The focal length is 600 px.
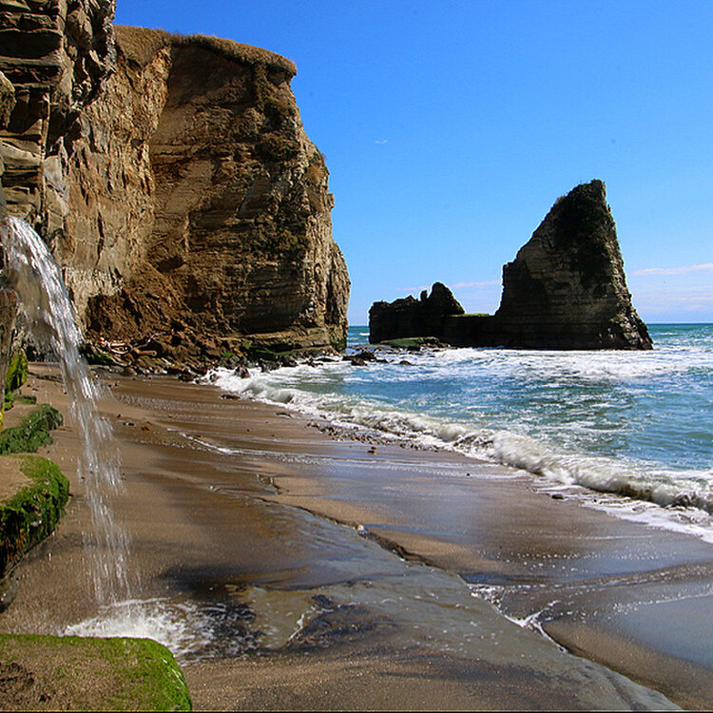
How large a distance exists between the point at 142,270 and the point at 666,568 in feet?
80.6

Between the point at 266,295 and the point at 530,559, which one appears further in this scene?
the point at 266,295

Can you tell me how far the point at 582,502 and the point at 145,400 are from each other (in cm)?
817

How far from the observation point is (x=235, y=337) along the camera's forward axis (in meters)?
26.2

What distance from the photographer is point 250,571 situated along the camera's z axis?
3.35 m

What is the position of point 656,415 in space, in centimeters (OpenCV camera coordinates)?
(544, 108, 1097)

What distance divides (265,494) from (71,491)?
1524 millimetres

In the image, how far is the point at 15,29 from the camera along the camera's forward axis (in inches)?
259

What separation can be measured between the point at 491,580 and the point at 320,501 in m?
1.87

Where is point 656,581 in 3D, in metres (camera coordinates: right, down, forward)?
(1.79, 1.34, 3.61)

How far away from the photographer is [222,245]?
2744cm

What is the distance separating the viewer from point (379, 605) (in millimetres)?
3027

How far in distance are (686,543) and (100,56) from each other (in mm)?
11082

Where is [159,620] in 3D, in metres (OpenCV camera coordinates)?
(-0.89, 1.19, 2.72)

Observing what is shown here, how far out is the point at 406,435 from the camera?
9352 mm

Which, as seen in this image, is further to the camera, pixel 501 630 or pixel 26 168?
pixel 26 168

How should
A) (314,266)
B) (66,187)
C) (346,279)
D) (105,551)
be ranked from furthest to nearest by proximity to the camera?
1. (346,279)
2. (314,266)
3. (66,187)
4. (105,551)

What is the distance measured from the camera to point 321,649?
2531 mm

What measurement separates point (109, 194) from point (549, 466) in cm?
2106

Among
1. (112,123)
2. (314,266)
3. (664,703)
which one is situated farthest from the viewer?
(314,266)

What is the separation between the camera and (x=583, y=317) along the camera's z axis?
42844 millimetres

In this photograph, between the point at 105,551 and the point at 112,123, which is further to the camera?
the point at 112,123

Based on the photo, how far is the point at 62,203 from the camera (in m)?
9.24
